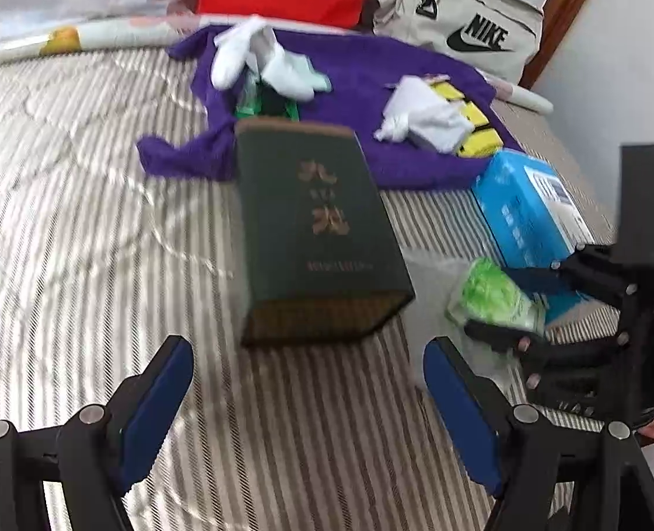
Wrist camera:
depth reading for the point at (496,217) - 29.8 cm
greater camera distance (the point at (402,157), the point at (96,329)) - the point at (402,157)
depth to the point at (91,254) - 18.5 cm
